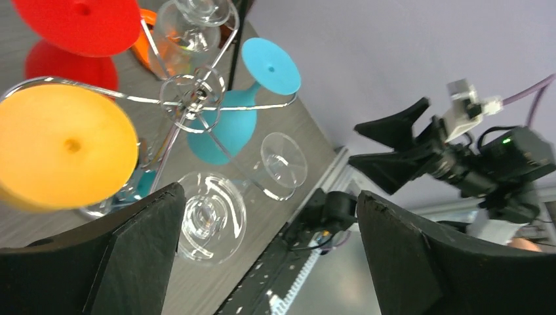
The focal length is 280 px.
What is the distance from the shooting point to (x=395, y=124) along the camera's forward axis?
465 mm

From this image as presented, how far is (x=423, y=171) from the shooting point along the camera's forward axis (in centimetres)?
37.9

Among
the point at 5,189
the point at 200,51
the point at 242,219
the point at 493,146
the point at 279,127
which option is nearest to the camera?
the point at 5,189

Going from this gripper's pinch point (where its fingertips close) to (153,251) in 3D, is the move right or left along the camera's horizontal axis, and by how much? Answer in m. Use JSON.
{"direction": "left", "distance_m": 0.045}

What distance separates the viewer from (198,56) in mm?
303

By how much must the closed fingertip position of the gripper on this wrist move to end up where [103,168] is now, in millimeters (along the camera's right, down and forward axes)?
(-109, -11, 32)

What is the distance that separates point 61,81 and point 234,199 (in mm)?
144

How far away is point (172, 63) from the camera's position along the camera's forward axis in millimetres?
313

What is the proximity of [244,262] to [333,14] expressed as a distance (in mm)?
641

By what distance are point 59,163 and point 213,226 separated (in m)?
0.10

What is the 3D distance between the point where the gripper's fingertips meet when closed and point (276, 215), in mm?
549

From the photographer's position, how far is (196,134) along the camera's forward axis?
1.257ft

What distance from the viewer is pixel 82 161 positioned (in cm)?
17.4

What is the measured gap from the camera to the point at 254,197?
660 mm

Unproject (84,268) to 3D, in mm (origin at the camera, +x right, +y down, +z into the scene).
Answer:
(-48, 27, 70)

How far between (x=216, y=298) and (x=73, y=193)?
44.6cm

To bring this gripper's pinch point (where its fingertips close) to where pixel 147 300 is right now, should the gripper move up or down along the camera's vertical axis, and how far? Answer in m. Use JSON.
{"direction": "down", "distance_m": 0.035}

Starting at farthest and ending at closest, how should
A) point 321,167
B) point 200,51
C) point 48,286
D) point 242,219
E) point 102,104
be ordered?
point 321,167, point 200,51, point 242,219, point 102,104, point 48,286

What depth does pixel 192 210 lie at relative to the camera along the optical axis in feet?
0.66

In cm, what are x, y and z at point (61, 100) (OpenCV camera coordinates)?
(-13.2, -3.6, 17.1)

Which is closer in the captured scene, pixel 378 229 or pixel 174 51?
pixel 378 229

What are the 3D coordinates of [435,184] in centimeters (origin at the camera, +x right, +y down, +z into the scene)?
(45.5, 7.5, 81.7)

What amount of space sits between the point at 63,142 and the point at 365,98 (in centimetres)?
75.4

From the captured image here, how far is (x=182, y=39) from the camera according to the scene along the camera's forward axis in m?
0.30

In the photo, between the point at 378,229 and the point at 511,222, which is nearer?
the point at 378,229

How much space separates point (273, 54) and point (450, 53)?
1.714 feet

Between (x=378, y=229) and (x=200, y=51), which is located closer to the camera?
(x=378, y=229)
